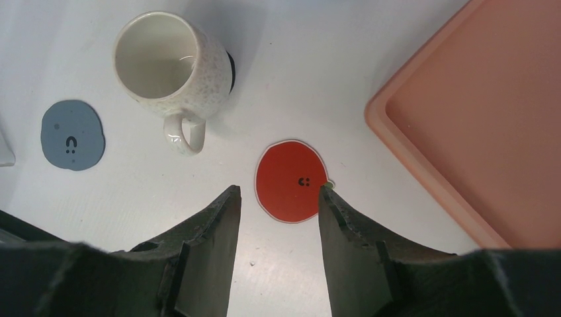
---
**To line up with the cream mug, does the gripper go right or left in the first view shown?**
left

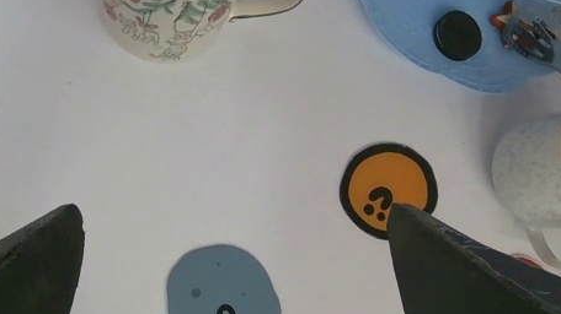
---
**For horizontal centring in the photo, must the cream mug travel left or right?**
left

